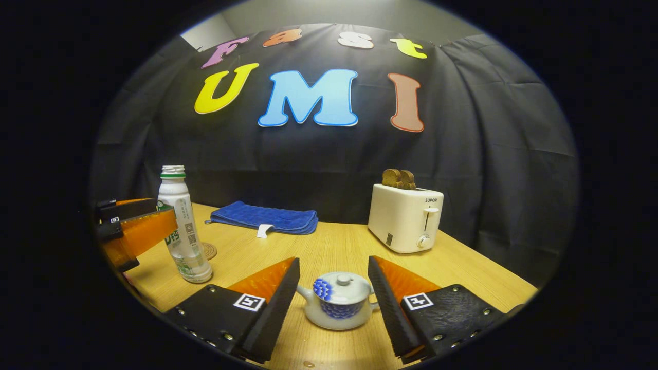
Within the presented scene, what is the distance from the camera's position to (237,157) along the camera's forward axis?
52.9 centimetres

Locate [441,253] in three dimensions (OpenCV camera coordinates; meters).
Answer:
(0.264, 0.173, 0.294)

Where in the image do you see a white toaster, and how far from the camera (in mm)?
(406, 216), 305 mm

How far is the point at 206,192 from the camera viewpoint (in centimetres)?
55.4

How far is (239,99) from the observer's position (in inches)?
19.18

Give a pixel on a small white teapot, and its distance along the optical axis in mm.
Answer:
(339, 303), 114 mm

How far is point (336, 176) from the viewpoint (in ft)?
1.786

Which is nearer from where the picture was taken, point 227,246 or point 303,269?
point 303,269

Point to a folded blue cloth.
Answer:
(264, 217)

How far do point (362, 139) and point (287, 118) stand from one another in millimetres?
269

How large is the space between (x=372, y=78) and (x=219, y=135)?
0.657 m

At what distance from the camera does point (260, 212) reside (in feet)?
1.710

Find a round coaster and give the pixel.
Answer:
(207, 251)

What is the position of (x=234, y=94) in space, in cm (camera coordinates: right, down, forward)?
(-37.9, -42.6, 45.9)

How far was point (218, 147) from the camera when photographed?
0.516 metres

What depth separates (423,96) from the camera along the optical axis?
499 mm

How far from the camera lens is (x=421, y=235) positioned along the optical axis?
30.0 centimetres

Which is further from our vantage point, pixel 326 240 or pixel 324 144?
pixel 324 144

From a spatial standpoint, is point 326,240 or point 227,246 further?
point 326,240

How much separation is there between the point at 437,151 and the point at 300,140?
0.517 metres

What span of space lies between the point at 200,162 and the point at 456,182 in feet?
3.358

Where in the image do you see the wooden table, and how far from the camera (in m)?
[334,246], 0.368 m
